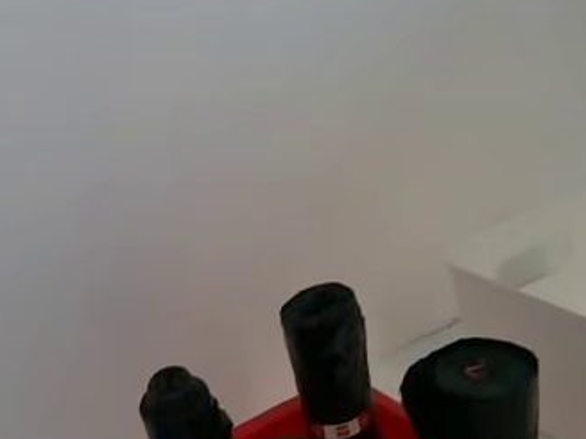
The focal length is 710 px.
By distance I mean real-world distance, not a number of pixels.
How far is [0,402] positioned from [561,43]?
0.557m

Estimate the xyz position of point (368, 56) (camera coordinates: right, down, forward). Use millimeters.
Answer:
(55, -122, 561)

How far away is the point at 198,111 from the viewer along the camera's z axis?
1.615 ft

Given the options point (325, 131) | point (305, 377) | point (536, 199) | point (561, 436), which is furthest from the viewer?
point (536, 199)

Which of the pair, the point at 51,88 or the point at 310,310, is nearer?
the point at 310,310

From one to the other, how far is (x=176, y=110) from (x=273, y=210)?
110mm

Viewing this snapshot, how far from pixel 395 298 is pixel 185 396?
32.8 centimetres

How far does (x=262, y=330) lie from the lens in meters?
0.560

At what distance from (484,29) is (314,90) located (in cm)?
17.1

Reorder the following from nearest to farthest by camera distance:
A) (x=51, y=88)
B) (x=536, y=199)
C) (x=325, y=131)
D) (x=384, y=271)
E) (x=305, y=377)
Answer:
(x=305, y=377)
(x=51, y=88)
(x=325, y=131)
(x=384, y=271)
(x=536, y=199)

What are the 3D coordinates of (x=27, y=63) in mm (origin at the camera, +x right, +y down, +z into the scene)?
(-162, -96, 424)

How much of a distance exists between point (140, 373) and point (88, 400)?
1.68 inches

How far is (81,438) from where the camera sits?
1.610 ft

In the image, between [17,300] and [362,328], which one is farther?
[17,300]

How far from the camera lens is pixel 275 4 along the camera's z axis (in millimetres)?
509

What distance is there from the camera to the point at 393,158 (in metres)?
0.594

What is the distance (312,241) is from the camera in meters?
0.568

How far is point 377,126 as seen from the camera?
0.578 metres

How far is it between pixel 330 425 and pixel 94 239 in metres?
0.199

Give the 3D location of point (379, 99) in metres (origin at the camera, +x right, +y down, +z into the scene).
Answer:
(0.065, -0.092, 0.574)

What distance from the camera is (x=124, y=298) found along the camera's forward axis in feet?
1.600

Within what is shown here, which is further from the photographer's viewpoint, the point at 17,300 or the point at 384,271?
the point at 384,271

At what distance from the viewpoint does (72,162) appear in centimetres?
45.0
